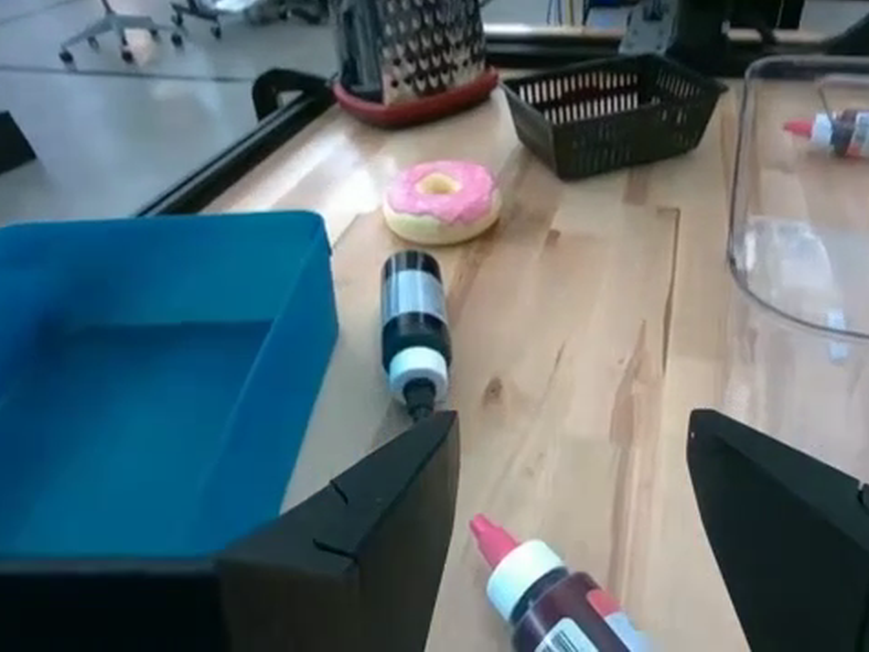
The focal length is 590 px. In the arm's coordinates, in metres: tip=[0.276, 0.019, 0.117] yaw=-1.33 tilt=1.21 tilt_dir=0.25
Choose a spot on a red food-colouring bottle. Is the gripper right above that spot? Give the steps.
Red food-colouring bottle: pixel (564, 616)
Spot straight below the gripper: below the image
Offset right in the image ≈ -0.002 m
Offset up in the image ≈ 0.012 m
Image right, in the arm's axes = (cos(yaw), sin(yaw)) = (cos(-1.33), sin(-1.33)) = (0.238, -0.971)
Image up, in the arm's axes = (-sin(yaw), cos(yaw)) = (0.971, 0.238)
Move = offset right × image right + offset up × image up = -0.002 × (0.238, -0.971) + 0.012 × (0.971, 0.238) = (0.011, 0.005) m
Target = tip + move = (0.276, 0.019) + (0.011, 0.005) = (0.287, 0.024) m
Distance to move = √(0.011² + 0.005²) = 0.012 m
Lined up (within 0.02 m)? 0.012 < 0.02, so yes
